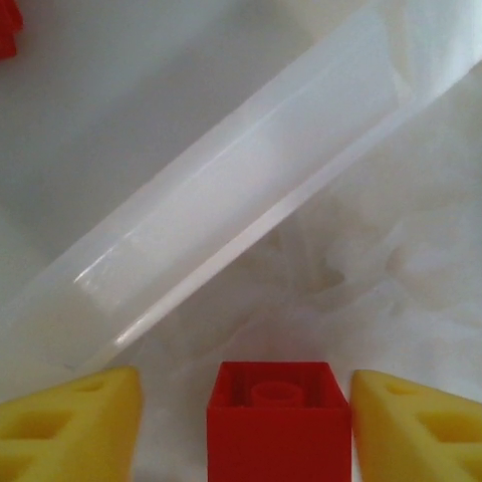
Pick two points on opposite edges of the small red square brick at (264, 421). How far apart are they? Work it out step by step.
True span: about 3.2 cm
Edge pixels: (206, 421), (350, 421)
Span in pixels = 350 - 206 = 144 px
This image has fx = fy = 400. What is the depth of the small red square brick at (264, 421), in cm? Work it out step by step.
Distance from the camera = focal length * true span / span in pixels = 400 * 3.2 / 144 = 8.9 cm
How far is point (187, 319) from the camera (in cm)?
11.8
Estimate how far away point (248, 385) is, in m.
0.112
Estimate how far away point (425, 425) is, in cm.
7.1
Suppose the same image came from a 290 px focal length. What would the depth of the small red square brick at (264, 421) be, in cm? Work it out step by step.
Distance from the camera = focal length * true span / span in pixels = 290 * 3.2 / 144 = 6.4 cm
